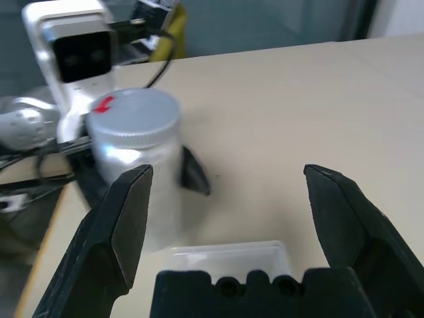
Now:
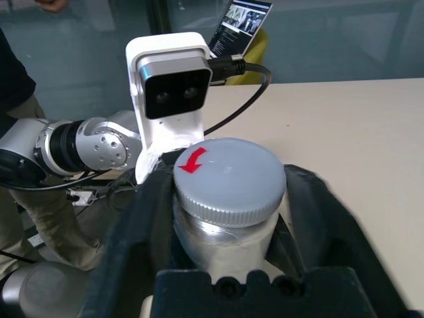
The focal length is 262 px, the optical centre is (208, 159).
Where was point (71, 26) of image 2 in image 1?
out of view
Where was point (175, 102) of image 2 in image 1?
[82, 65]
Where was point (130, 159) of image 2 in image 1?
[52, 132]
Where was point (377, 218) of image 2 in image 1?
[288, 160]
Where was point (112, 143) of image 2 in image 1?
[30, 118]
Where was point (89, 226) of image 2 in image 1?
[27, 230]
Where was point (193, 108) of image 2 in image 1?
[104, 71]
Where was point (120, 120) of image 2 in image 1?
[36, 95]
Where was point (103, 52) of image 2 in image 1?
[9, 36]
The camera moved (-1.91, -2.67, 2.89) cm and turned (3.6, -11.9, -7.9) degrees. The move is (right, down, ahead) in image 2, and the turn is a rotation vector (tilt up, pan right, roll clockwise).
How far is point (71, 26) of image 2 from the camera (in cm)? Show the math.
In image 1: out of view, so can't triangulate
Depth by eye ≈ 104.7 cm
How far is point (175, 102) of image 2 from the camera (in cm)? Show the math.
In image 1: (82, 65)
Lens distortion: small
With the camera's turn undone = (82, 65) rotated by (-3.6, 11.9, 7.9) degrees = (157, 77)
Disparity in y = 77 - 102 = -25 px
Pixels from centre = 77 - 159 = -82 px
Depth = (focal length · move down - pixels from centre · move ahead) / disparity = (262 · (-2.67) - (-82) · 2.89) / (-25) = (-699.54 - (-236.98)) / (-25) = -462.56 / (-25) = 18.5 cm
